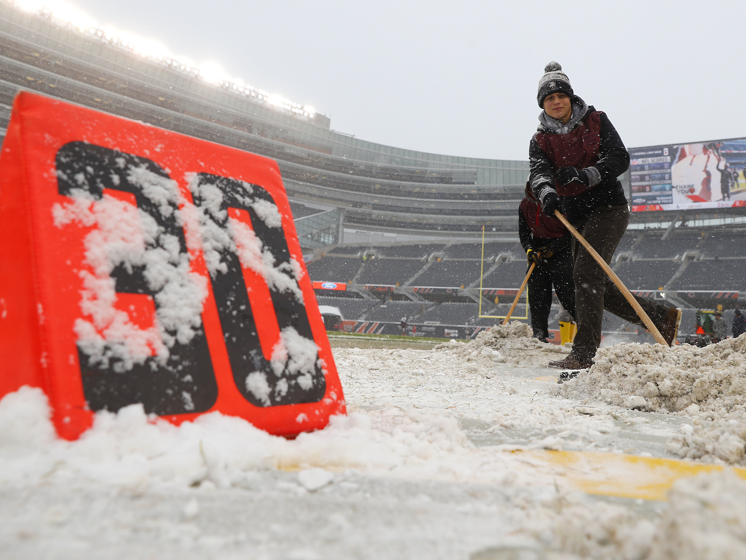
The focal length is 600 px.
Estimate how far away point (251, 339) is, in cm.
156.3
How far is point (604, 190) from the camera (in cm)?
327.6
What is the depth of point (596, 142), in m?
3.295
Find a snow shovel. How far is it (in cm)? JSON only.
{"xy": [616, 280], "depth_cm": 316.3}
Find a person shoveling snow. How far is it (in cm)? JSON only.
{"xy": [587, 206], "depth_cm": 337.1}
